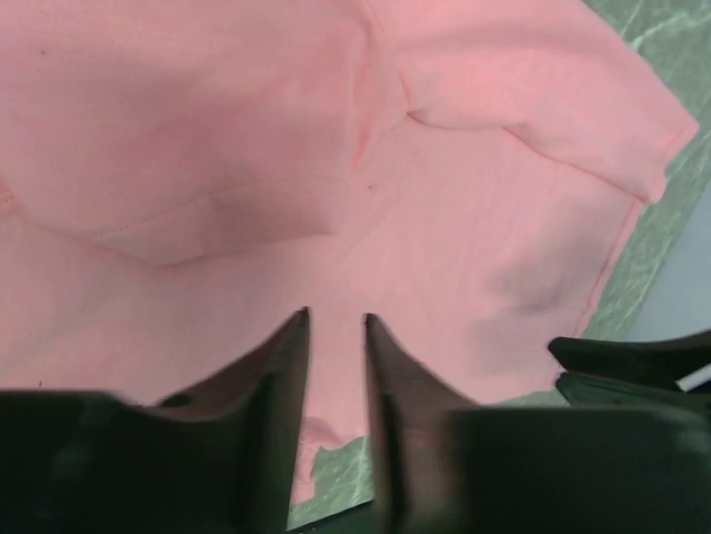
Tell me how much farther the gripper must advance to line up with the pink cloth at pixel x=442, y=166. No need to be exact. Estimated 14 centimeters.
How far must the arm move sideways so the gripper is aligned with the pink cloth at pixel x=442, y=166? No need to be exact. Approximately 6 centimeters right.
